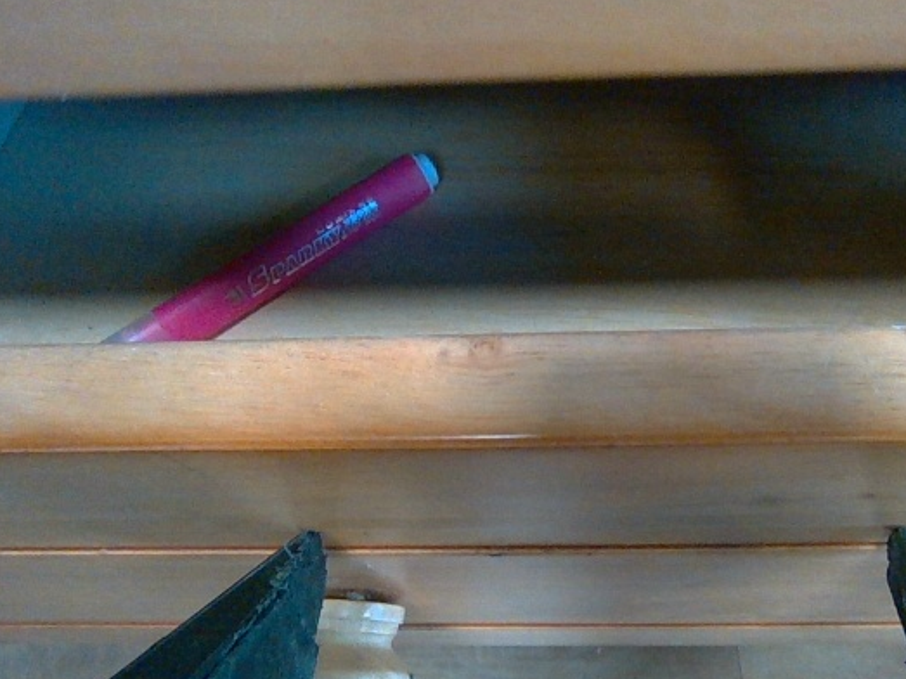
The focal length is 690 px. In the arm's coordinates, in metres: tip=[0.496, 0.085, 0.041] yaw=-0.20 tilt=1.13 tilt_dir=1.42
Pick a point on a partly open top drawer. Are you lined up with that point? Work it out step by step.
Partly open top drawer: pixel (504, 394)
Where the gripper would land if it went straight down: (592, 545)
Error right in the image: about -0.008 m
Error up in the image: about 0.004 m
Image right, in the arm's axes = (cos(yaw), sin(yaw)) = (cos(-0.20), sin(-0.20)) = (0.980, -0.199)
Image up, in the arm's axes = (-sin(yaw), cos(yaw)) = (0.199, 0.980)
Move = error right * image right + error up * image up = -0.008 * (0.980, -0.199) + 0.004 * (0.199, 0.980) = (-0.007, 0.006) m
Target = tip + move = (0.496, 0.085) + (-0.007, 0.006) = (0.489, 0.091) m
Length of the move = sqrt((-0.007)^2 + 0.006^2) = 0.009 m
Lined up (within 0.02 m)? 0.009 < 0.02, so yes
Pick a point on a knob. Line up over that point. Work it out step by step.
Knob: pixel (362, 657)
Where the gripper would land if it went straight down: (592, 545)
Error right in the image: about -0.036 m
Error up in the image: about -0.012 m
Image right, in the arm's axes = (cos(yaw), sin(yaw)) = (cos(-0.20), sin(-0.20)) = (0.980, -0.199)
Image up, in the arm's axes = (-sin(yaw), cos(yaw)) = (0.199, 0.980)
Move = error right * image right + error up * image up = -0.036 * (0.980, -0.199) + (-0.012) * (0.199, 0.980) = (-0.038, -0.005) m
Target = tip + move = (0.496, 0.085) + (-0.038, -0.005) = (0.458, 0.080) m
Length of the move = sqrt((-0.038)^2 + (-0.005)^2) = 0.038 m
Lined up before moving (within 0.02 m)? 0.038 >= 0.02, so no
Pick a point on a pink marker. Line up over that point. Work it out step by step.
Pink marker: pixel (272, 265)
Where the gripper would land if it went straight down: (592, 545)
Error right in the image: about -0.097 m
Error up in the image: about 0.115 m
Image right, in the arm's axes = (cos(yaw), sin(yaw)) = (cos(-0.20), sin(-0.20)) = (0.980, -0.199)
Image up, in the arm's axes = (-sin(yaw), cos(yaw)) = (0.199, 0.980)
Move = error right * image right + error up * image up = -0.097 * (0.980, -0.199) + 0.115 * (0.199, 0.980) = (-0.072, 0.132) m
Target = tip + move = (0.496, 0.085) + (-0.072, 0.132) = (0.424, 0.217) m
Length of the move = sqrt((-0.072)^2 + 0.132^2) = 0.150 m
Lined up before moving (within 0.02 m)? 0.150 >= 0.02, so no
